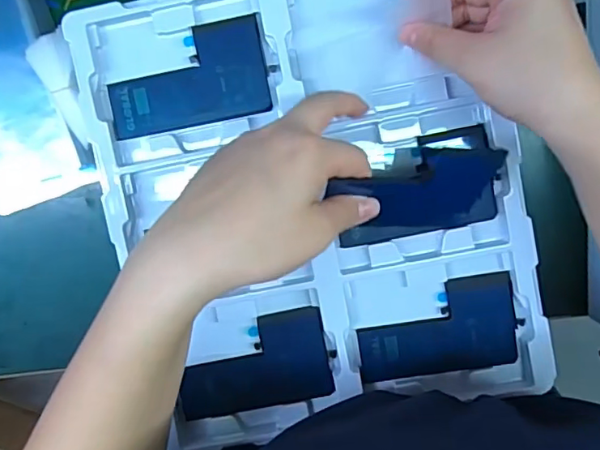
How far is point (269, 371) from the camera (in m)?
0.373
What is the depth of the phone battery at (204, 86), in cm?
35.8
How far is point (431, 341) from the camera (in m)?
0.367
